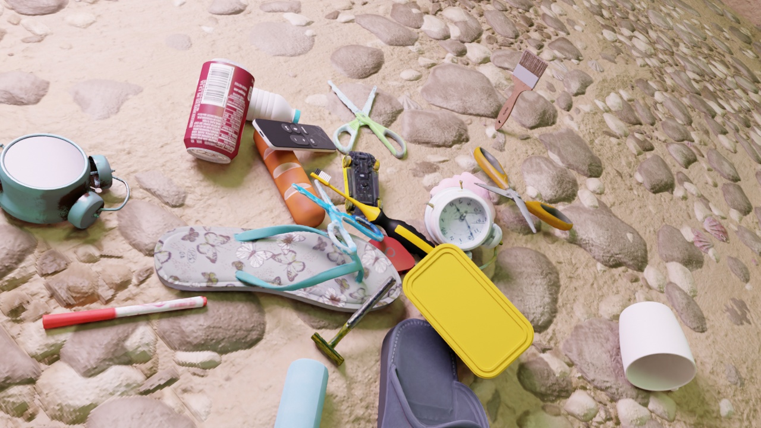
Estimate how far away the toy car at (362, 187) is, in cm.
71.6
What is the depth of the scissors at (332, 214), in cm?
62.4
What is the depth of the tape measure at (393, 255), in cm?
66.8
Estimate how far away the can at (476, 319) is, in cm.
60.1
